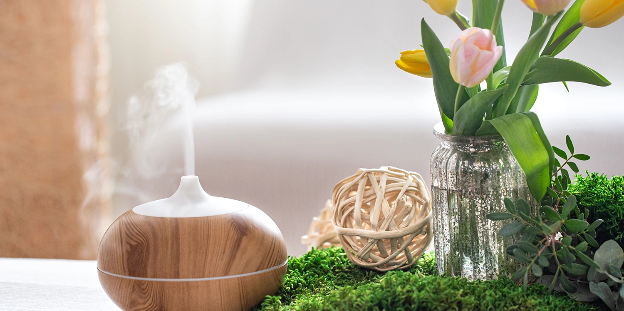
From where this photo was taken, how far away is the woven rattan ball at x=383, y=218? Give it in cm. About 56.6 centimetres.
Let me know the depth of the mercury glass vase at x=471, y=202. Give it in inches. About 19.0 inches.
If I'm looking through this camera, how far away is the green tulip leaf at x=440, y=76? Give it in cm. About 48.1 centimetres.
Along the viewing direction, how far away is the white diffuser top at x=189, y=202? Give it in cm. About 48.4 centimetres.
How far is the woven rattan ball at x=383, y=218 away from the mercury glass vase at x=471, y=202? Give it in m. About 0.104 metres.
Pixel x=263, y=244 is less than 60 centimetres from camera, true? Yes.
